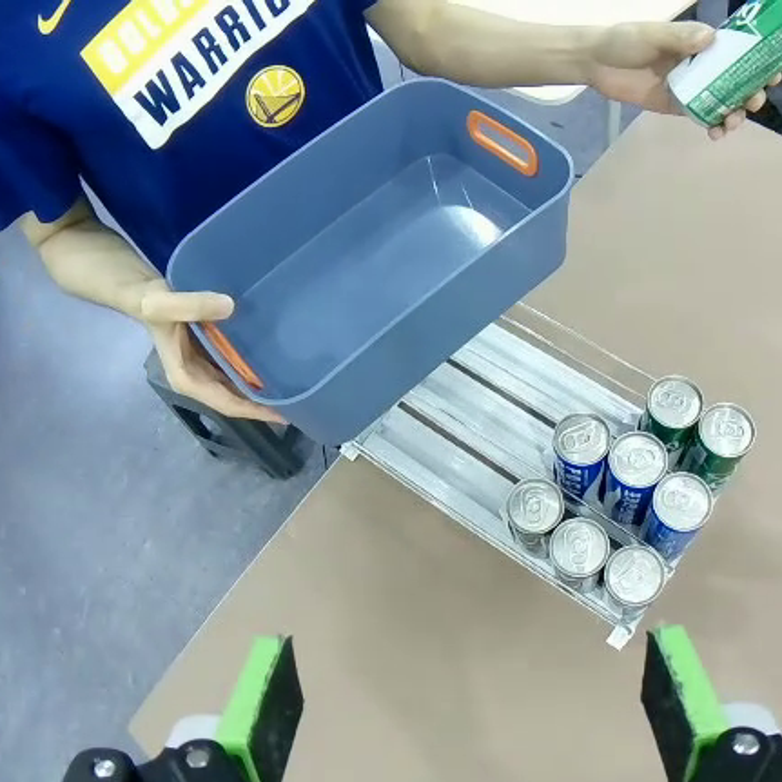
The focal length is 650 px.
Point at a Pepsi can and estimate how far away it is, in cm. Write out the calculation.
Location: (581, 434)
Edges: (556, 456), (606, 456)
Size in the image = 606 - 556 = 50 px
Actual size ≈ 4.4 cm
Distance = focal length * actual size / size in the image = 650 * 4.4 / 50 = 57.2 cm
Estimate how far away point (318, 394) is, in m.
0.426
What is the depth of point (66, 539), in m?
1.735
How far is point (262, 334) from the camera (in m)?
0.542
